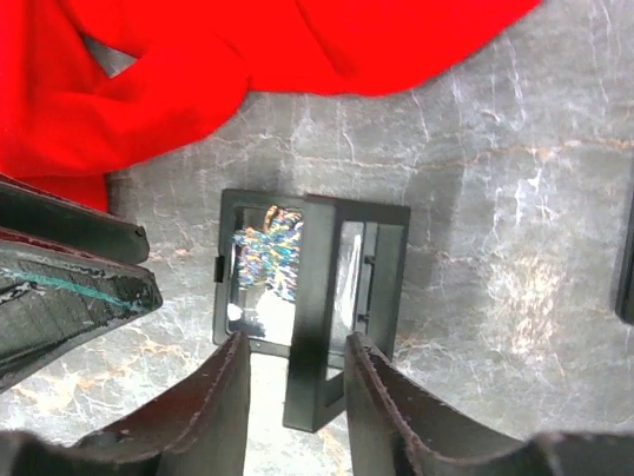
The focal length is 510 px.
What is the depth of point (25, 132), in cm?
20.1
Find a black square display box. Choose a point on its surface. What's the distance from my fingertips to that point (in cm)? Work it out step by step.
Where the fingertips would meet: at (297, 342), depth ≈ 15.0 cm
Black square display box: at (272, 321), depth ≈ 21.7 cm
Ahead = object depth - fingertip depth = 21.7 - 15.0 = 6.7 cm
Right of the fingertips ≈ -1.1 cm
Down from the fingertips ≈ -0.1 cm
Total distance = sqrt(ahead^2 + right^2 + down^2) = sqrt(6.7^2 + (-1.1)^2 + (-0.1)^2) = 6.8 cm
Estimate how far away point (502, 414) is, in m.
0.202
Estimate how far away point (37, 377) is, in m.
0.277
